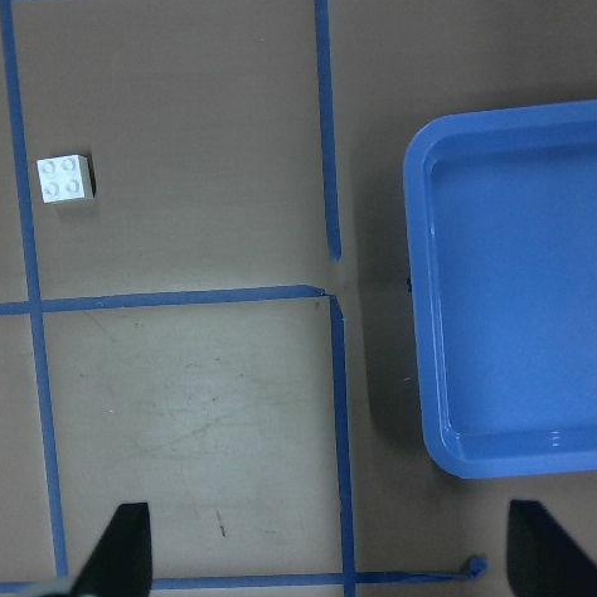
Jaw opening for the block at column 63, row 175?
3.5 centimeters
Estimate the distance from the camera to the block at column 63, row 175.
44.1 centimeters
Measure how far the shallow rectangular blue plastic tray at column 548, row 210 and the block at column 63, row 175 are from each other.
36.7 centimeters
